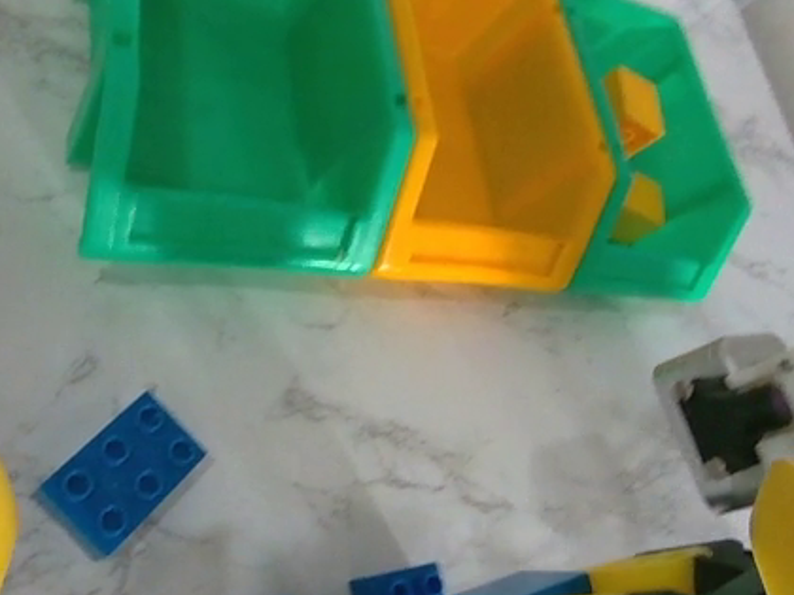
Operator: Scanning the photo from its left edge to its right, does the centre come before or after the blue lego @ (120, 476)?
Robot: after
Operator: If this photo were rotated 360 degrees, which side would the green bin @ (673, 263) be on, right or left?
Robot: right
